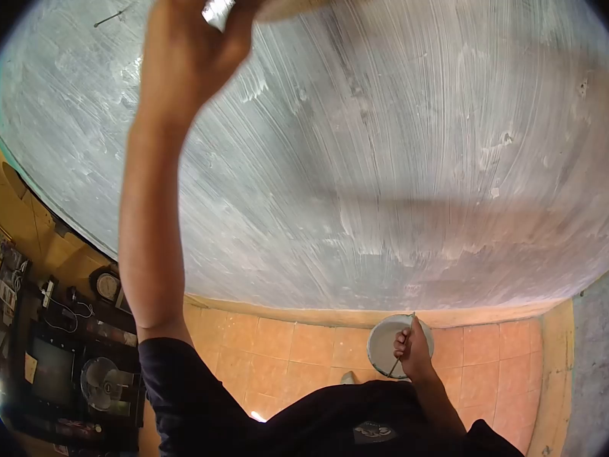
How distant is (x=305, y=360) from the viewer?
142.3 cm

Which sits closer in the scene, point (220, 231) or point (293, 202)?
point (293, 202)

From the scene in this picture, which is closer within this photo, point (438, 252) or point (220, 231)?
point (438, 252)

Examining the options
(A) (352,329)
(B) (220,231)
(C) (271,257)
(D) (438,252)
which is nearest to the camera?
(D) (438,252)

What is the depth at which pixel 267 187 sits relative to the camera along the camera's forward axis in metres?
0.44

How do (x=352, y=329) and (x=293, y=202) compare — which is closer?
(x=293, y=202)

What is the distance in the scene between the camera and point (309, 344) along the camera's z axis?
58.84 inches

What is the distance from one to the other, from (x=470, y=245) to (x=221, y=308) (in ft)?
5.77

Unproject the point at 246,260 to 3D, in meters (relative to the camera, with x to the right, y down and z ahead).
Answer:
(-0.196, 0.109, 0.774)

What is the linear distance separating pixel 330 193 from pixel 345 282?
18.12 inches

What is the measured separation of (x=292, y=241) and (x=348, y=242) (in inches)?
5.53

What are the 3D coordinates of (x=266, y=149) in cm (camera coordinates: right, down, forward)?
(-6.1, -12.6, 36.0)

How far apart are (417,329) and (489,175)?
334 millimetres

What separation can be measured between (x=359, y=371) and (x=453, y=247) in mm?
1181

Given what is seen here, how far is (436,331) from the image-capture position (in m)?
1.30

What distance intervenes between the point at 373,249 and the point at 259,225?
28.7cm

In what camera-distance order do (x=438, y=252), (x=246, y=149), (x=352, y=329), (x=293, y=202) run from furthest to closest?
(x=352, y=329) > (x=438, y=252) > (x=293, y=202) > (x=246, y=149)

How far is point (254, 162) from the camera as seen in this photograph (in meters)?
0.39

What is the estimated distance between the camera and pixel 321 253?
630 mm

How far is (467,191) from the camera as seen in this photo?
34.1 cm

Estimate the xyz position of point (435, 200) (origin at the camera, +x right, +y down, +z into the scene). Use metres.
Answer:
(0.241, -0.054, 0.381)

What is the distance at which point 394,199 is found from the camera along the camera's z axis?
1.320 ft

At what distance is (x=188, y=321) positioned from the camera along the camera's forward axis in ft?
5.93
